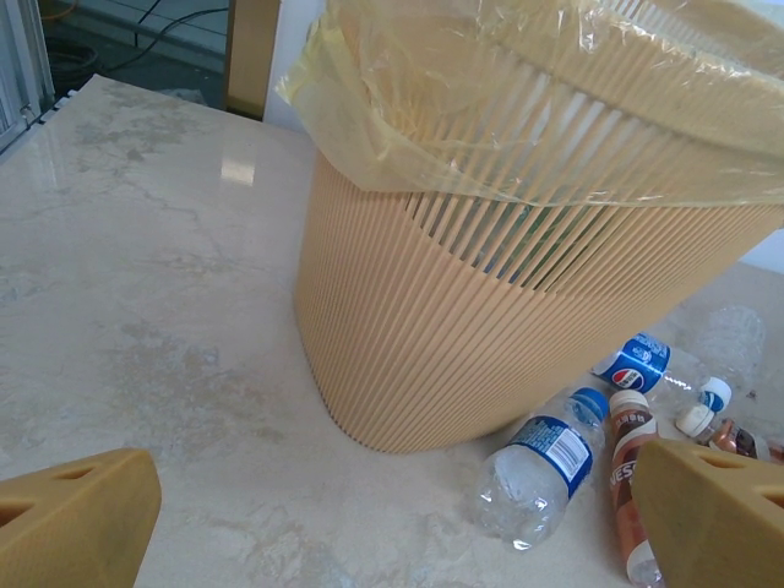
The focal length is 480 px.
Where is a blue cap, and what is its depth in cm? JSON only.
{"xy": [592, 398], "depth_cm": 39.6}
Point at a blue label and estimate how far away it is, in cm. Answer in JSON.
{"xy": [545, 435], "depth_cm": 34.0}
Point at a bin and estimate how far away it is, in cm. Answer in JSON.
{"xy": [543, 168], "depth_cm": 15.8}
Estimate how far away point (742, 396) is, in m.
0.531
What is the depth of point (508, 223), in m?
0.181
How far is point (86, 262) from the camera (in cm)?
38.0
